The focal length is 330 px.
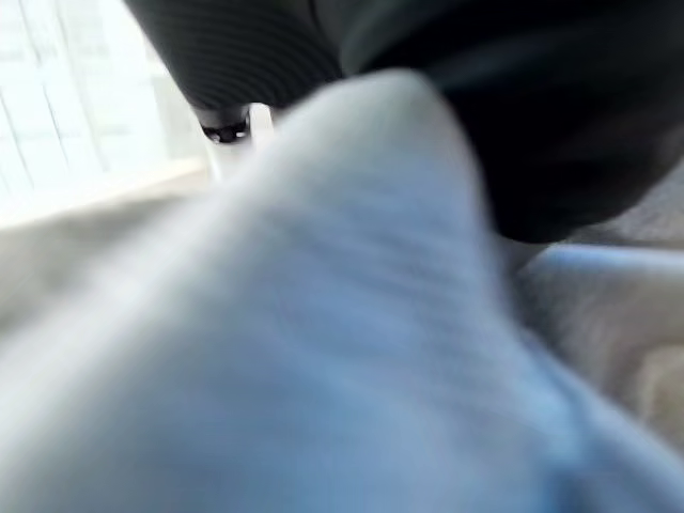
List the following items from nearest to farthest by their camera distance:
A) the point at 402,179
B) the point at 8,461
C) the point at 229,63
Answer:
the point at 8,461, the point at 402,179, the point at 229,63

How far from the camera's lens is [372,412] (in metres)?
0.049

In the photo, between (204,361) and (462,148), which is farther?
(462,148)

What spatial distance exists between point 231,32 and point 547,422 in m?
0.218

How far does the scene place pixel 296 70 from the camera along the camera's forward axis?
190 millimetres

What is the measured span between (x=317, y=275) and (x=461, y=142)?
0.129ft

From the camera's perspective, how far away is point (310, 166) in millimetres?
56

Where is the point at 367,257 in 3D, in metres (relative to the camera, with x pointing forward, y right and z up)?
(0.055, 0.003, 0.003)

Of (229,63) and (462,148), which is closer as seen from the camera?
(462,148)

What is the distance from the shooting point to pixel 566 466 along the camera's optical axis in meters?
0.066

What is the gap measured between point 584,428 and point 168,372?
7.8 cm

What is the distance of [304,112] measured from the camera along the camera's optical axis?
0.200 feet

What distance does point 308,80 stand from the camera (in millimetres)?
193

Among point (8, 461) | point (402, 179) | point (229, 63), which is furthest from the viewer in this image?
point (229, 63)

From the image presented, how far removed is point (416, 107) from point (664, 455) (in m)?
0.080

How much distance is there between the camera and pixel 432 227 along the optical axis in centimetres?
5.9

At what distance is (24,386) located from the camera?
4.3cm

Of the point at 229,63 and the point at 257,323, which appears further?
the point at 229,63

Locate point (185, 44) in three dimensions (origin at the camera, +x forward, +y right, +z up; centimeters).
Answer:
(18.6, -9.1, 12.9)

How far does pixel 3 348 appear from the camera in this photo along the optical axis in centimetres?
6.6

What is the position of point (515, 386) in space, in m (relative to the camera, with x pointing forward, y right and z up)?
(0.063, 0.031, -0.021)

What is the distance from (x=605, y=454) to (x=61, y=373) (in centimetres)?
9.5
